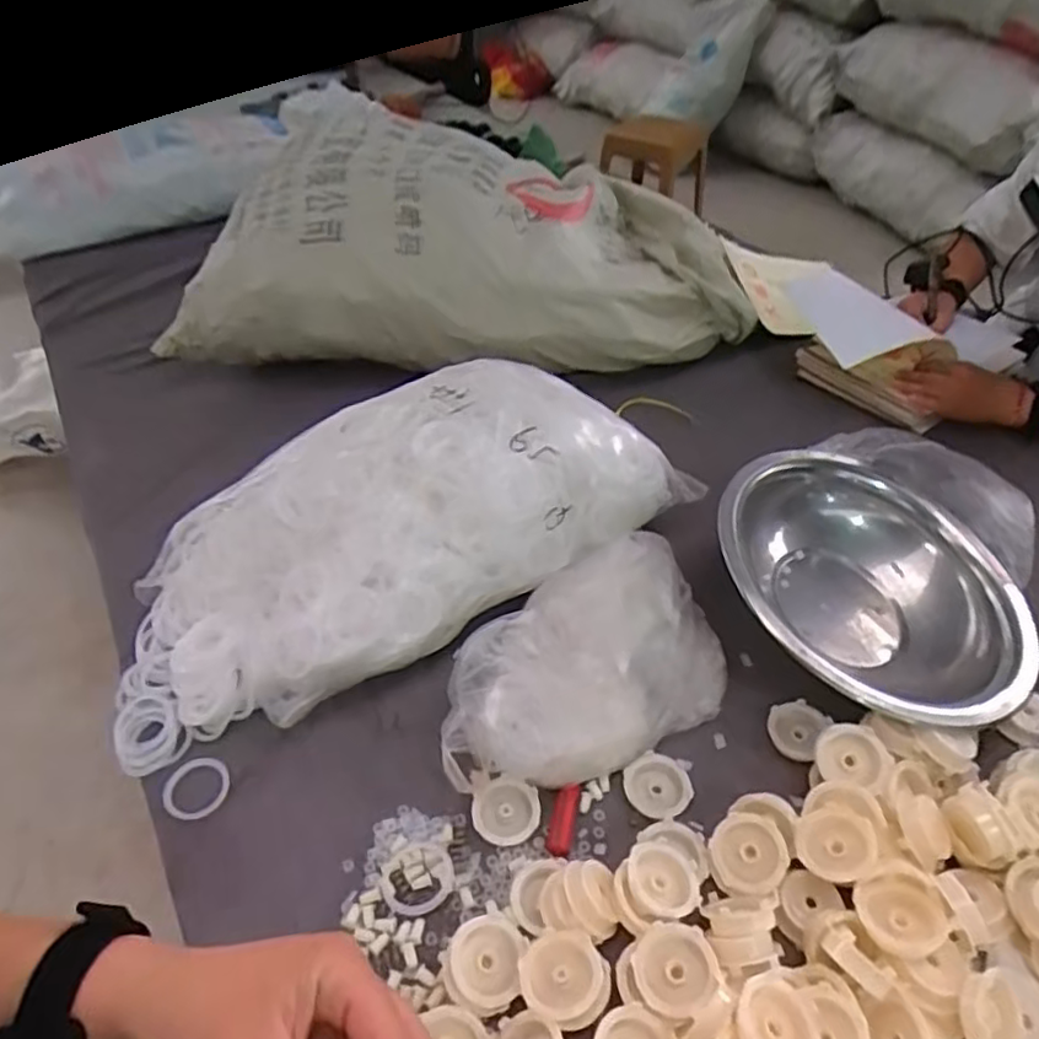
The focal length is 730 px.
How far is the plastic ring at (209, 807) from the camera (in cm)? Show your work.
Endpoints: (162, 789), (230, 789)
Real size: about 5.8 cm
Size in the image = 230 - 162 = 68 px
Depth = focal length * real size / size in the image = 730 * 5.8 / 68 = 62.3 cm
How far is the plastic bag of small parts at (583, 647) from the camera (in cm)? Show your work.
Endpoints: (442, 759), (705, 614)
Real size: about 27.1 cm
Size in the image = sqrt((705 - 442)^2 + (759 - 614)^2) = 300 px
Depth = focal length * real size / size in the image = 730 * 27.1 / 300 = 65.9 cm
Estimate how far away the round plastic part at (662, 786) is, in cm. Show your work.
Endpoints: (622, 787), (693, 787)
Real size: about 5.9 cm
Size in the image = 693 - 622 = 71 px
Depth = focal length * real size / size in the image = 730 * 5.9 / 71 = 60.7 cm
